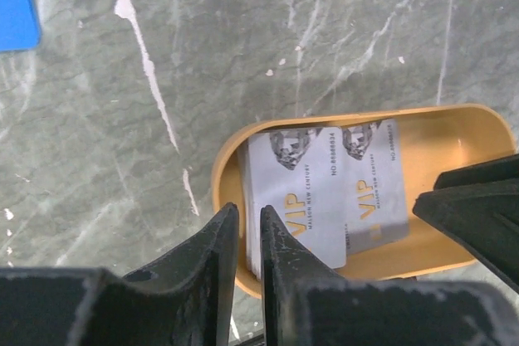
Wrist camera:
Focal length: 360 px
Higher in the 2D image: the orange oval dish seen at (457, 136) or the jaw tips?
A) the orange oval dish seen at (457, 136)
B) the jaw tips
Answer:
A
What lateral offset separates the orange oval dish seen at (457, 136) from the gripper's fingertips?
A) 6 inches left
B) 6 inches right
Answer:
B
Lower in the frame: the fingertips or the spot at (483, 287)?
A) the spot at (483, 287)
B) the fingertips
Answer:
A
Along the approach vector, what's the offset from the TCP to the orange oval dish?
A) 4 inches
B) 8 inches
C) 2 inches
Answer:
A
